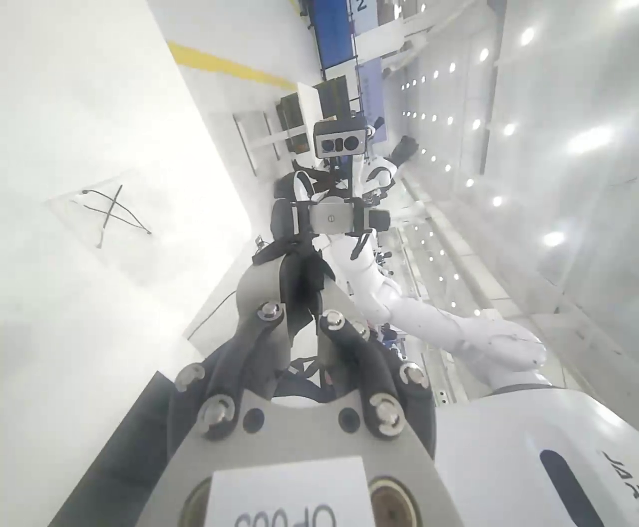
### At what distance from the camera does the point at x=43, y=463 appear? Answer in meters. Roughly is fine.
The depth is 0.22m.

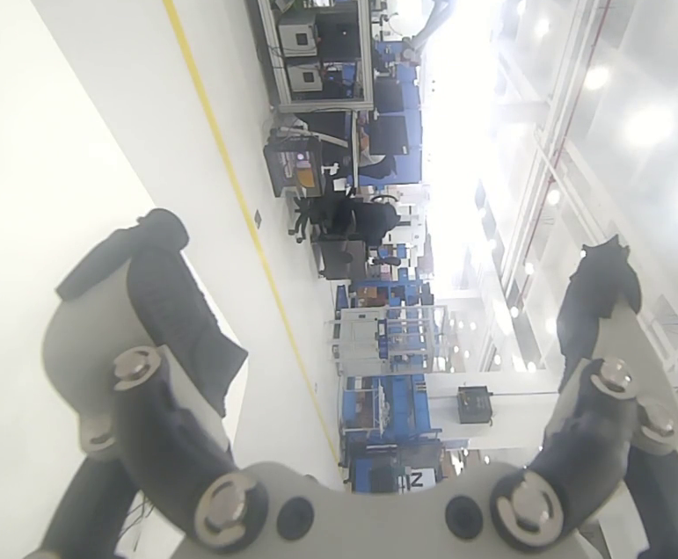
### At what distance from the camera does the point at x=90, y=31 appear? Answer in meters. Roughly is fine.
The depth is 1.42m.

